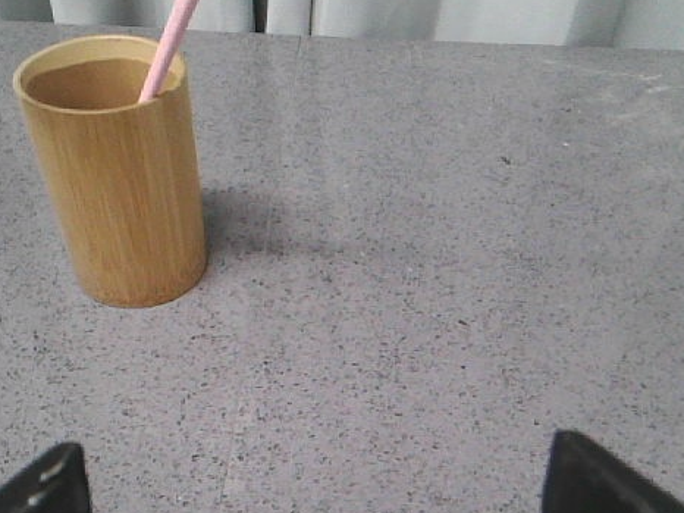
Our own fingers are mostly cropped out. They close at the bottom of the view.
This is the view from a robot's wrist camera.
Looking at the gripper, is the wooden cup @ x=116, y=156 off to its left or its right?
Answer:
left
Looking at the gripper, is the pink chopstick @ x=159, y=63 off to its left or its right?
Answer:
left
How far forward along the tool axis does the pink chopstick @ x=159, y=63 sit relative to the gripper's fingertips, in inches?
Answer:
9.5 inches
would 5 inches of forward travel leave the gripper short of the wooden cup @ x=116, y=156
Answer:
yes
